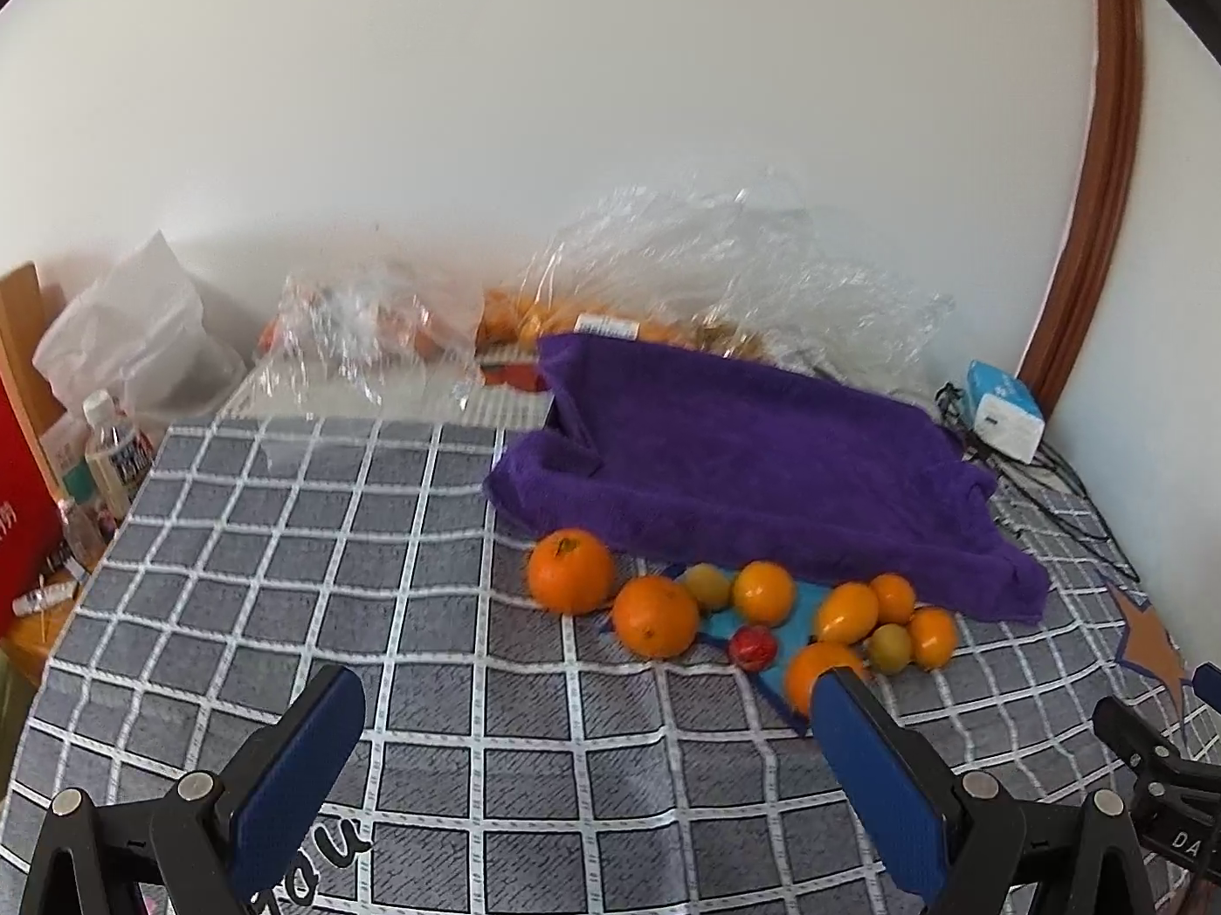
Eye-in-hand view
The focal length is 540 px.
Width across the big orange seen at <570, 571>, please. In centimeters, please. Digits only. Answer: 4.2
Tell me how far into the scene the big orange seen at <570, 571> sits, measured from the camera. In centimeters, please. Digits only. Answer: 24.7
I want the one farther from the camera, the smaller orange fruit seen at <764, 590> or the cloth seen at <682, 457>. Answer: cloth
